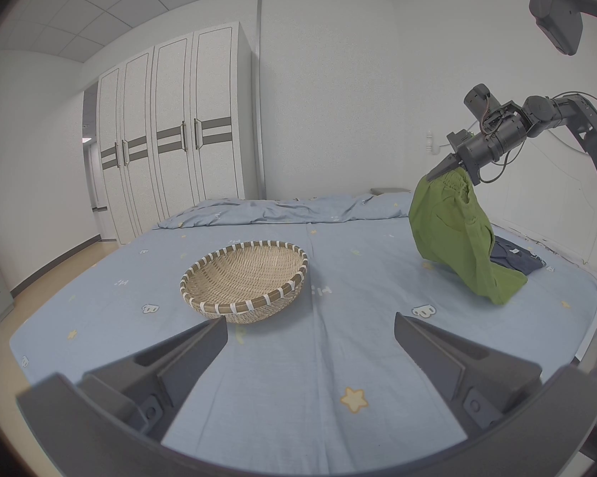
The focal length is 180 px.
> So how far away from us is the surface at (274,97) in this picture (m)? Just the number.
1.53
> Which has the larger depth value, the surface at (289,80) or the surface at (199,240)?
surface at (289,80)
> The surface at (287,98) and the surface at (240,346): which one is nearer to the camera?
surface at (240,346)
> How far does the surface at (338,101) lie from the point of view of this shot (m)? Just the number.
1.54
